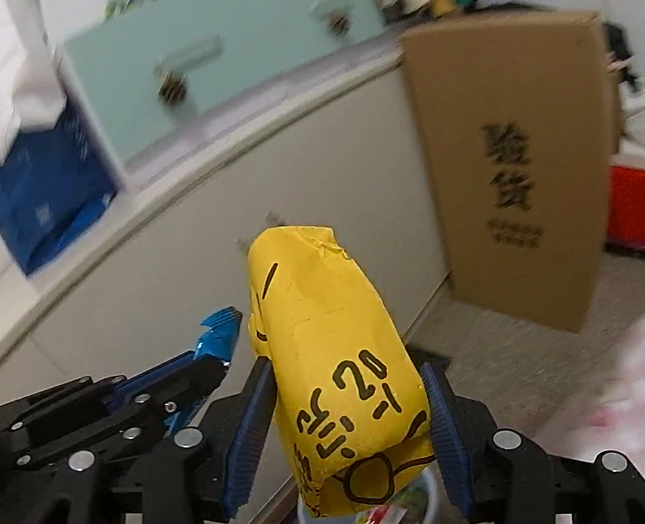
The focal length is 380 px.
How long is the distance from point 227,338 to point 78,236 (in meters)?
0.495

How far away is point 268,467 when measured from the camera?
2.432 feet

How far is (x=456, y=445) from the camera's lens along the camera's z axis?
0.071 meters

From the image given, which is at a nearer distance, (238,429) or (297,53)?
(238,429)

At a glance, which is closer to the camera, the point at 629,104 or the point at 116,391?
the point at 116,391

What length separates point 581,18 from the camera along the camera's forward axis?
1.469 ft

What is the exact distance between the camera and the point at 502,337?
981 mm

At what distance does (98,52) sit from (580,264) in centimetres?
108.1

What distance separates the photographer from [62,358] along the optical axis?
40.8cm

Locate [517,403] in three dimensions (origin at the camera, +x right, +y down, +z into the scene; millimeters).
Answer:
(489, 357, 809)

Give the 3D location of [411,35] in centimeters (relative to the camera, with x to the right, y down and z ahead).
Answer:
(18.1, -49.0, 68.7)

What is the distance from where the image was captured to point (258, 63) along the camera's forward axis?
2.101 feet

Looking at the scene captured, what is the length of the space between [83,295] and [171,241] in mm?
151

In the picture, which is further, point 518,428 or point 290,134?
point 518,428

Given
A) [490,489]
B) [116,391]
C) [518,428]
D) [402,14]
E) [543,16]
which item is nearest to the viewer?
[490,489]

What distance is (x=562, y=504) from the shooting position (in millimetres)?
53

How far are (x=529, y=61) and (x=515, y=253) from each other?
1.644 ft

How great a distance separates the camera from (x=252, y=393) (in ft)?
0.307

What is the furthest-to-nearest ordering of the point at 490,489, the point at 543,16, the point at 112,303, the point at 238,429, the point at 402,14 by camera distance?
the point at 402,14 → the point at 543,16 → the point at 112,303 → the point at 238,429 → the point at 490,489

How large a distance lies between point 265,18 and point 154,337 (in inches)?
23.91

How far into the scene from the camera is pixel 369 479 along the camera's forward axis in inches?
3.75

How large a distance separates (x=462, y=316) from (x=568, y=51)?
82.2cm

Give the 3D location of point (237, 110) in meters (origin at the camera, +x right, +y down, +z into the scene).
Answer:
(-0.162, -0.281, 0.649)
